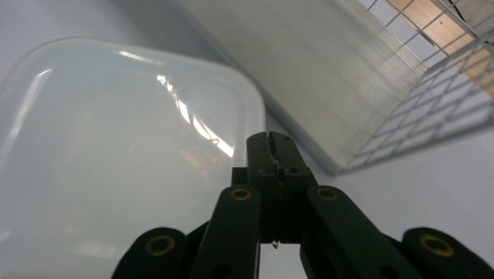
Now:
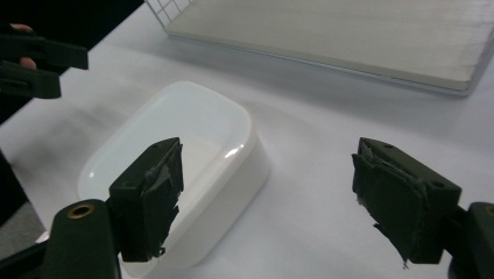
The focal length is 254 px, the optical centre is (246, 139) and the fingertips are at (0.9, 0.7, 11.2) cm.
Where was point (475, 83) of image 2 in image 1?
[348, 172]
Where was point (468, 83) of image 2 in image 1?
[343, 170]
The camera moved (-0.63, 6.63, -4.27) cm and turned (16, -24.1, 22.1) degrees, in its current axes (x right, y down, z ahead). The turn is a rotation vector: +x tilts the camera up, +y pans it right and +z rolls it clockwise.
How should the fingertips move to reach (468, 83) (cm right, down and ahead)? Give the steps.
Same point in image 1: (343, 170)
Lens distortion: small
Corrected for the turn = (343, 170) rotated by (-16, 24.1, -22.1) degrees = (535, 186)
Parallax in y = 186 - 83 = 103 px
Pixels from centre = 186 - 139 = 47 px
Depth = (focal length * move down - pixels from centre * move ahead) / parallax = (254 * 6.63 - 47 * (-4.27)) / 103 = (1684.02 - (-200.69)) / 103 = 1884.71 / 103 = 18.3 cm
Right of the camera ≈ 16.2 cm
Down from the camera ≈ -4.1 cm
Offset = (right, down, depth) - fingertips = (16.2, -4.1, 18.3) - (0.9, 0.7, 11.2) = (15.3, -4.8, 7.1) cm
Between the fingers? no
